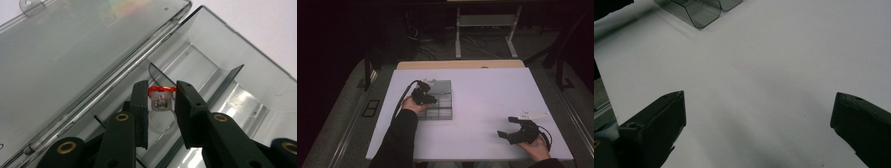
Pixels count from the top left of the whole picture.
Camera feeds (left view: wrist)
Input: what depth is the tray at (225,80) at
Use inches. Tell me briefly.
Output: The tray at (225,80) has a depth from the camera of 5.9 inches.
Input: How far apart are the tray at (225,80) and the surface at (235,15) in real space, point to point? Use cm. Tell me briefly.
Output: Straight-line distance, the tray at (225,80) to the surface at (235,15): 9.4 centimeters.
